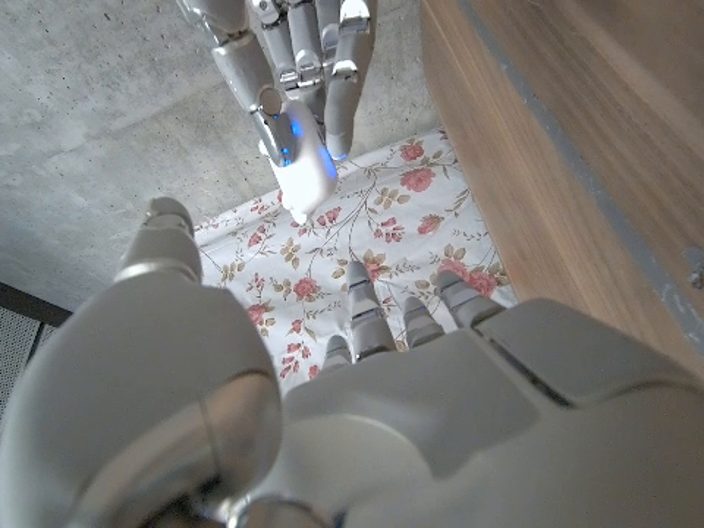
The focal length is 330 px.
Prompt: Camera distance of the white case at 305,179 in cm? Tell me briefly.
Response: 18.7 cm or so.

Prompt: What's the camera-distance offset of the spot at pixel 15,327 beyond the spot at pixel 52,210 in cm? Tell me briefly.
Response: by 21.2 cm

Prompt: please estimate depth for the spot at pixel 660,65
I need it in cm. Tell me briefly.
Response: It's about 18.9 cm away.

Prompt: What's the camera depth reading for the spot at pixel 115,191 in cm? Tell me briefly.
Response: I'd say 86.7 cm.

Prompt: Checking: how far is the spot at pixel 3,217 from my camera right now in cm? Tell me briefly.
Response: Depth: 87.2 cm.

Prompt: depth of the spot at pixel 355,206
I need it in cm. Tell me briefly.
Response: The camera is 70.0 cm from the spot at pixel 355,206.

